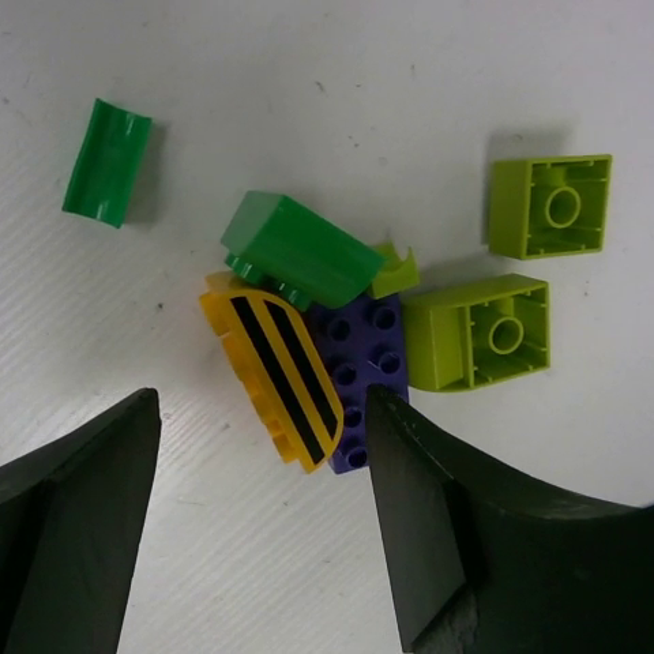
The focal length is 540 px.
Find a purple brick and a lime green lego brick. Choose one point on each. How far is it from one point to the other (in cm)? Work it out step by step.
Purple brick: pixel (357, 337), depth ≈ 17.9 cm
Lime green lego brick: pixel (548, 203), depth ≈ 17.0 cm
Offset in the image plane ≈ 7.3 cm
Depth offset = 17.9 - 17.0 = 0.9 cm
Total distance = √(offset in the image plane² + depth offset²) = √(7.3² + 0.9²) = 7.4 cm
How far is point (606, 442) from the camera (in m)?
0.232
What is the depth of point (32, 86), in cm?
14.8
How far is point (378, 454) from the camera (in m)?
0.130
